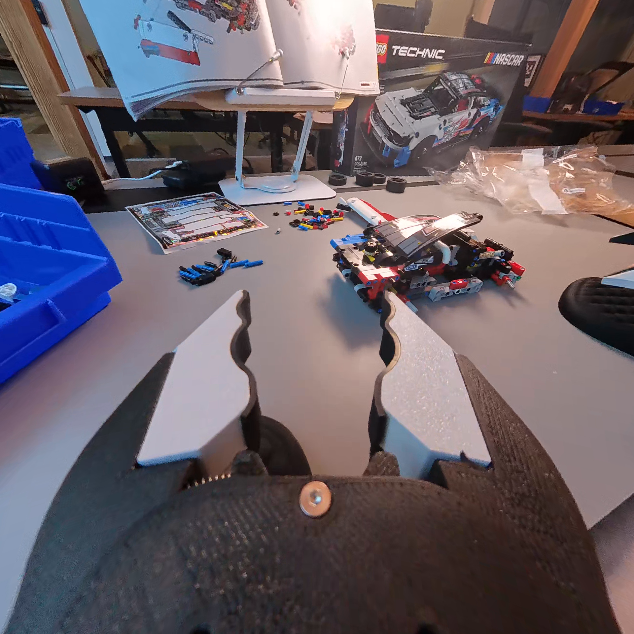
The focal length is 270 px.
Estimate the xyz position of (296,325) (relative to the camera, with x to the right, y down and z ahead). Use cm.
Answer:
(-2.1, 0.9, 27.0)

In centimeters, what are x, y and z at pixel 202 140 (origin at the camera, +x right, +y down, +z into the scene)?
(-155.8, -240.8, 362.2)

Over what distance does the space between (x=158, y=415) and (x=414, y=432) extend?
6.6cm

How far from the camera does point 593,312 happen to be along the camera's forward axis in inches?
11.12

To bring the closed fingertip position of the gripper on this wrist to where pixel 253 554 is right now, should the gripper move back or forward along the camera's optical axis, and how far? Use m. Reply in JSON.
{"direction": "back", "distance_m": 0.109}

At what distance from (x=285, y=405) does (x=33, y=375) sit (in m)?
0.202

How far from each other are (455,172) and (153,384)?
73.9 cm

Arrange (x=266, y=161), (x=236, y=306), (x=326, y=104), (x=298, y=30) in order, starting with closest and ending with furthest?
(x=236, y=306)
(x=298, y=30)
(x=326, y=104)
(x=266, y=161)

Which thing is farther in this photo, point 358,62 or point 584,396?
point 358,62

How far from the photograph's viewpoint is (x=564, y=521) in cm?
5.1

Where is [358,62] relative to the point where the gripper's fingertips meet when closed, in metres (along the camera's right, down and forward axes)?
(0.079, -0.476, 0.359)

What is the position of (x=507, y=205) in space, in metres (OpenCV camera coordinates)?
(0.379, -0.222, 0.529)

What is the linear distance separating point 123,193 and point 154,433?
0.615 meters

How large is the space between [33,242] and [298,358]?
10.80 inches

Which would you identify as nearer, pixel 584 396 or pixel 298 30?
pixel 584 396

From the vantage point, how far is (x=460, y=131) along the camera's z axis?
66.4 cm

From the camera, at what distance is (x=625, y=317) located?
0.904 feet

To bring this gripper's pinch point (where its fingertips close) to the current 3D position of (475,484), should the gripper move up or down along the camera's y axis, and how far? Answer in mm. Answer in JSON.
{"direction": "down", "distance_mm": 50}

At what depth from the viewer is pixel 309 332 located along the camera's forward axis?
0.865 feet

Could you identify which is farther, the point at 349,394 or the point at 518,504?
the point at 349,394

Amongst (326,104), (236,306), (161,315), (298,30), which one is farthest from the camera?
(326,104)

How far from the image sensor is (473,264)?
319 millimetres

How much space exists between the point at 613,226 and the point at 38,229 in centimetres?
87.5

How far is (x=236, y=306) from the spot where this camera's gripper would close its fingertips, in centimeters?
5.3

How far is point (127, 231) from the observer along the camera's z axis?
0.396 meters

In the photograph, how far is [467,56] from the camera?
0.570 meters

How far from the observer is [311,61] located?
0.440m
